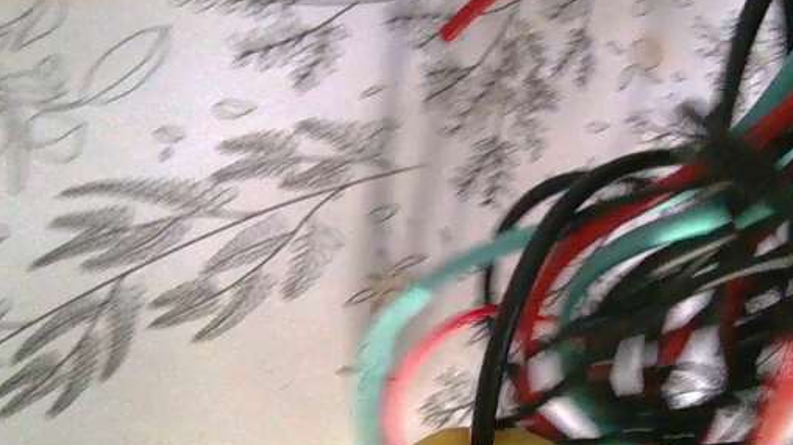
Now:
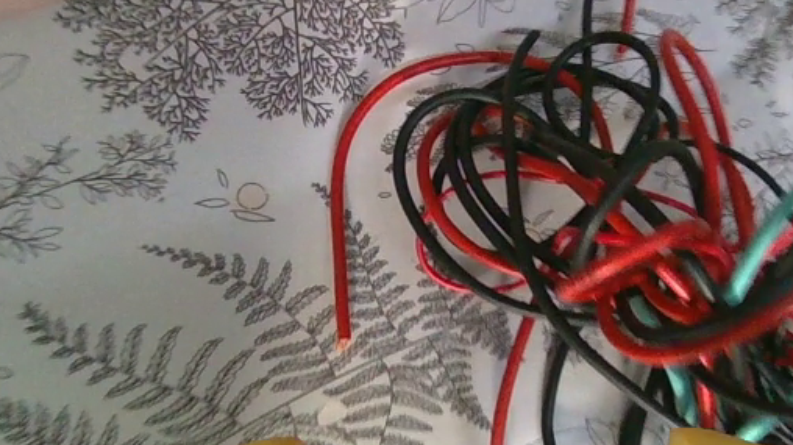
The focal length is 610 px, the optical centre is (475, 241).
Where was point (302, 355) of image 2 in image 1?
out of view
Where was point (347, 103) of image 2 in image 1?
out of view
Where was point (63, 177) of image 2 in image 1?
out of view
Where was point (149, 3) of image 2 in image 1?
out of view
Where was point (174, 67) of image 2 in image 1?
out of view
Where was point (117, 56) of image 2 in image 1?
out of view
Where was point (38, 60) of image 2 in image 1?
out of view
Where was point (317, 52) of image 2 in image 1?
out of view
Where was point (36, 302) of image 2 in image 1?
out of view
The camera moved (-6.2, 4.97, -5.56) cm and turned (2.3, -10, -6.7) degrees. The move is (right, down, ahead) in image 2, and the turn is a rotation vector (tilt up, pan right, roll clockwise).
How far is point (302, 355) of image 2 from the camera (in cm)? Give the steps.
In image 1: out of view, so can't triangulate
Estimated depth ≈ 15.1 cm
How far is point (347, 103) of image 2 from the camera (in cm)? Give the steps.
In image 1: out of view, so can't triangulate
Estimated depth ≈ 16.3 cm
